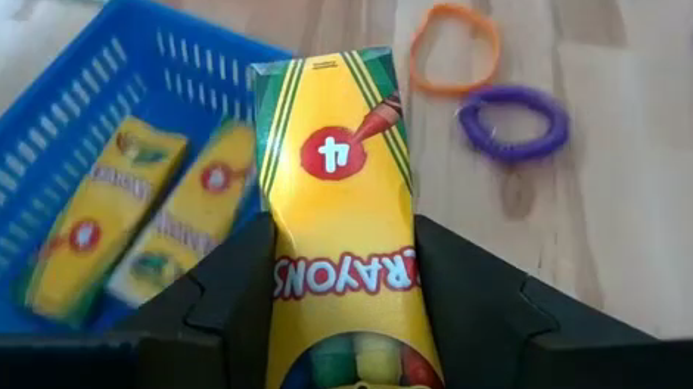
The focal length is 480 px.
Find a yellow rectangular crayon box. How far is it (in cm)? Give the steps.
Position in the image: (133, 170)
Endpoints: (43, 314), (156, 130)
Span in pixels = sqrt((156 - 43)^2 + (314 - 130)^2) = 216 px
True span: about 9.3 cm
Distance = focal length * true span / span in pixels = 480 * 9.3 / 216 = 20.7 cm
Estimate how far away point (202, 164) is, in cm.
21.7
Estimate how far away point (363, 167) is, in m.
0.101
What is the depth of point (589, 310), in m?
0.065
